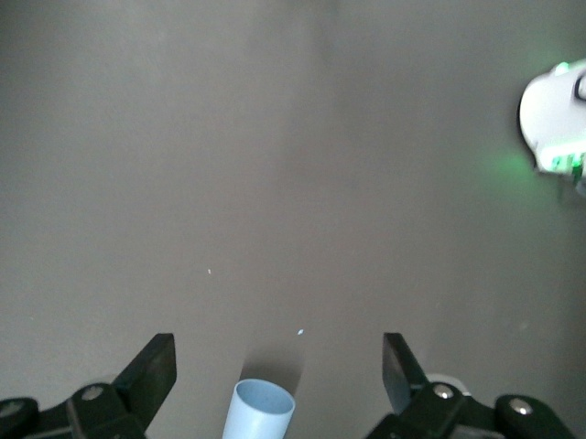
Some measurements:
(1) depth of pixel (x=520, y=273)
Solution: Roughly 599 millimeters
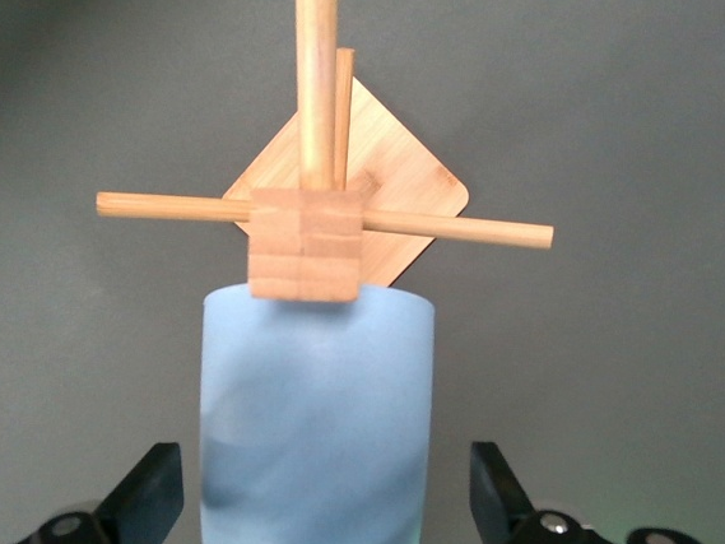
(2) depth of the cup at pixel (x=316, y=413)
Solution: Roughly 129 millimeters
